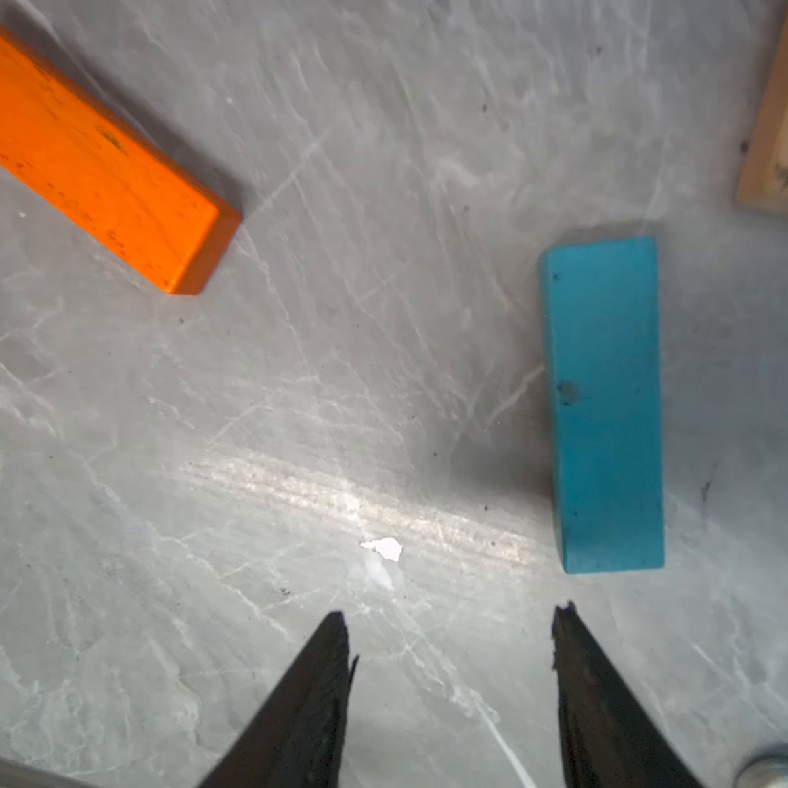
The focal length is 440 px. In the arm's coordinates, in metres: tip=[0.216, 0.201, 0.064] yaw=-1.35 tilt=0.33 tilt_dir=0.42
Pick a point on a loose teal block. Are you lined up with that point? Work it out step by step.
Loose teal block: pixel (604, 402)
Where the gripper would land: (467, 524)
Offset right in the picture: about 0.038 m
Offset up in the picture: about 0.042 m
Picture right, in the arm's axes = (cos(yaw), sin(yaw)) = (cos(-1.35), sin(-1.35)) = (0.219, -0.976)
Picture up, in the arm's axes = (-sin(yaw), cos(yaw)) = (0.976, 0.219)
Move = offset right * picture right + offset up * picture up = 0.038 * (0.219, -0.976) + 0.042 * (0.976, 0.219) = (0.049, -0.028) m
Goal = tip + move = (0.216, 0.201) + (0.049, -0.028) = (0.265, 0.173) m
Distance to move = sqrt(0.049^2 + (-0.028)^2) = 0.056 m
Lined up (within 0.02 m)? 0.056 >= 0.02, so no
